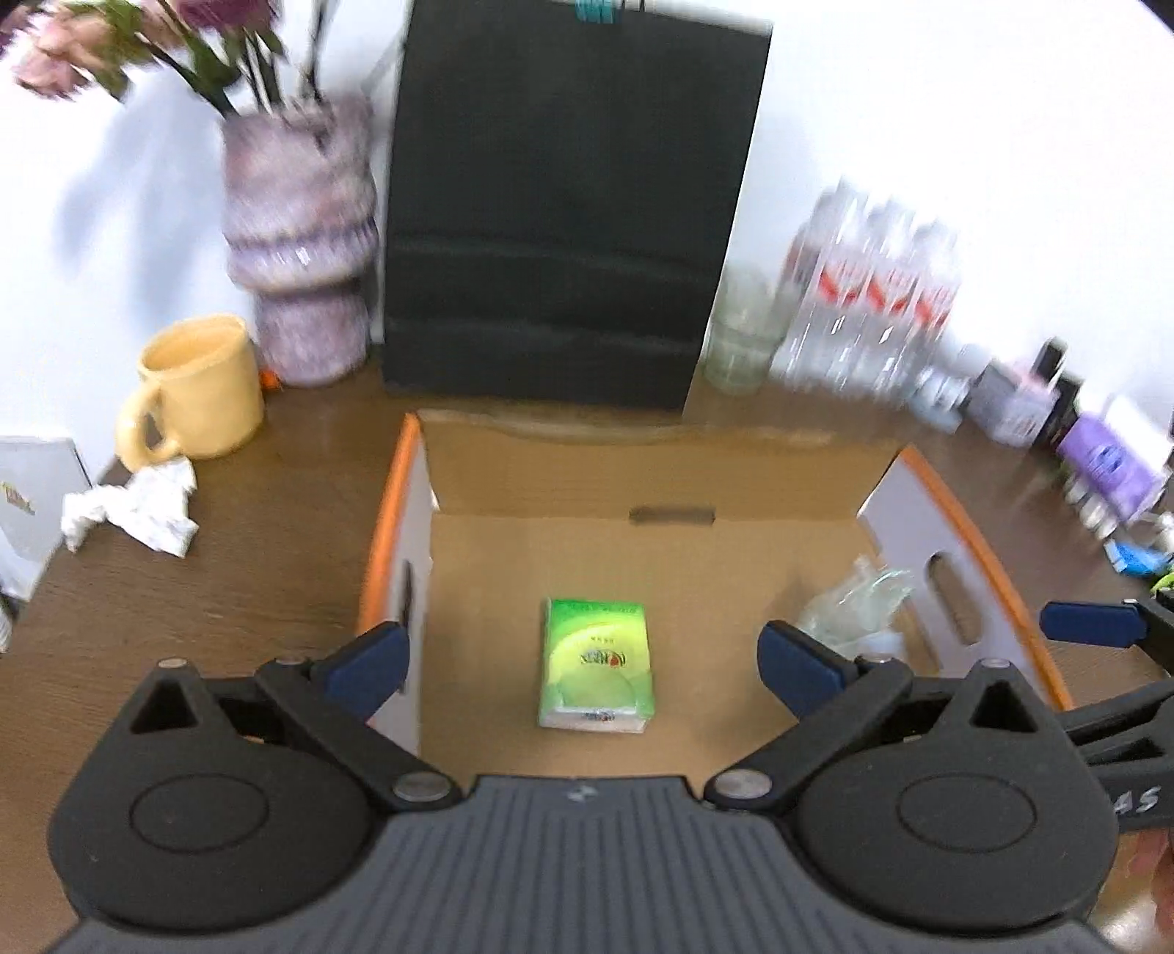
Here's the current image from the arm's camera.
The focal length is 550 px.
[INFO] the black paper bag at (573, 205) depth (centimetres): 35
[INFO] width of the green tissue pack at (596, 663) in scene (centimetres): 5
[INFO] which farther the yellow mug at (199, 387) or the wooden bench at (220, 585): yellow mug
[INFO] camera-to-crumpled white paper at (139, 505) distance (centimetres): 28
